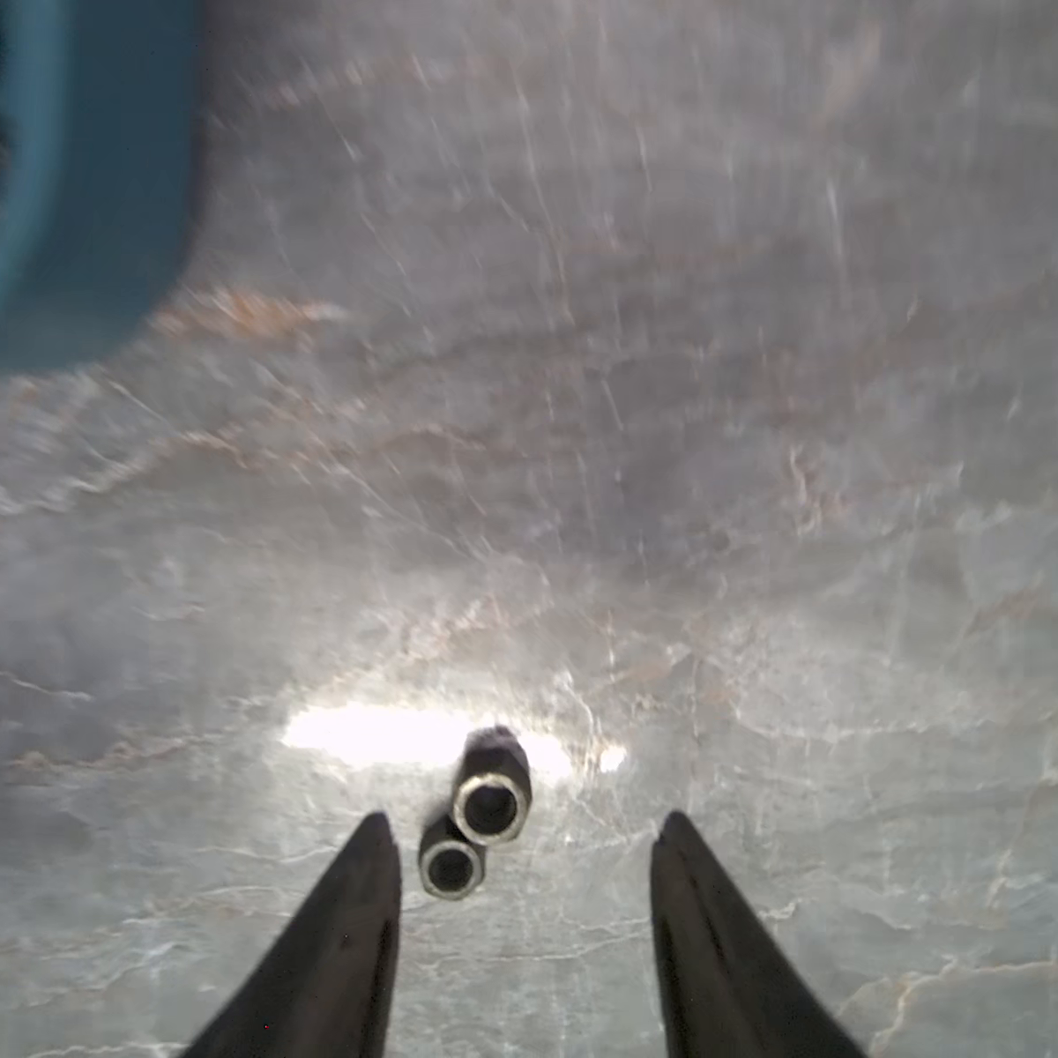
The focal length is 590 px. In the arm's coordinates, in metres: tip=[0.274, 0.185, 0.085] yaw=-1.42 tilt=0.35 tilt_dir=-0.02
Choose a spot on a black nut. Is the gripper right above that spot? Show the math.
Black nut: at (495, 784)
Going straight down, the gripper lands at: (504, 677)
Gap right in the image: about -0.003 m
Gap up in the image: about -0.027 m
Image right, in the arm's axes = (cos(yaw), sin(yaw)) = (cos(-1.42), sin(-1.42)) = (0.150, -0.989)
Image up, in the arm's axes = (-sin(yaw), cos(yaw)) = (0.989, 0.150)
Move = gap right * image right + gap up * image up = -0.003 * (0.150, -0.989) + (-0.027) * (0.989, 0.150) = (-0.027, -0.001) m
New position = tip + move = (0.274, 0.185) + (-0.027, -0.001) = (0.247, 0.184) m
Distance to move = sqrt((-0.027)^2 + (-0.001)^2) = 0.027 m
Lined up (within 0.02 m)? 0.027 >= 0.02, so no
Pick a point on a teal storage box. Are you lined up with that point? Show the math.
Teal storage box: at (66, 266)
Going straight down, the gripper lands at: (504, 677)
Gap right in the image: about -0.077 m
Gap up in the image: about 0.090 m
Image right, in the arm's axes = (cos(yaw), sin(yaw)) = (cos(-1.42), sin(-1.42)) = (0.150, -0.989)
Image up, in the arm's axes = (-sin(yaw), cos(yaw)) = (0.989, 0.150)
Move = gap right * image right + gap up * image up = -0.077 * (0.150, -0.989) + 0.090 * (0.989, 0.150) = (0.077, 0.090) m
New position = tip + move = (0.274, 0.185) + (0.077, 0.090) = (0.351, 0.275) m
Distance to move = sqrt(0.077^2 + 0.090^2) = 0.118 m
Lined up (within 0.02 m)? 0.118 >= 0.02, so no
